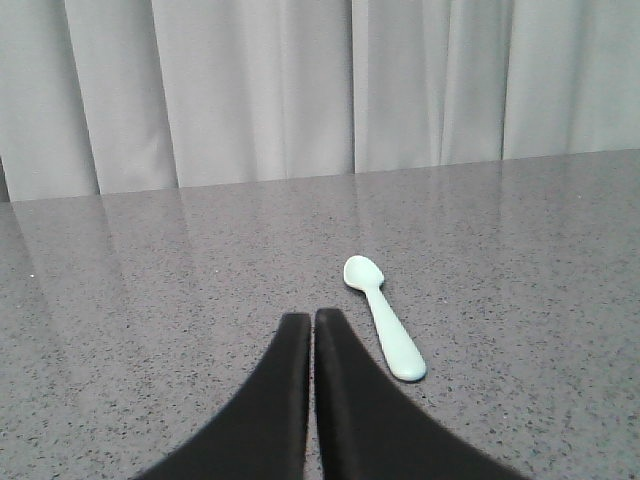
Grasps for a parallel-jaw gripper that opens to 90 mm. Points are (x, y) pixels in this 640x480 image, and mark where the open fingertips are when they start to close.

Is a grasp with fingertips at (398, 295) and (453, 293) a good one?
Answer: No

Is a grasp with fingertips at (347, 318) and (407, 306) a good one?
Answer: Yes

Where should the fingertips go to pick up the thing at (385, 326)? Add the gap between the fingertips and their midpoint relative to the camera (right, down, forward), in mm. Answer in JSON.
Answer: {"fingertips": [[355, 316], [402, 310]], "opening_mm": 35, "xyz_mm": [52, 71, 368]}

